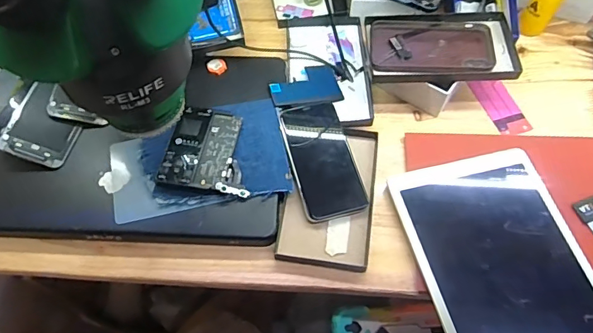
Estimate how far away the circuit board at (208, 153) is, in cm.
52.1
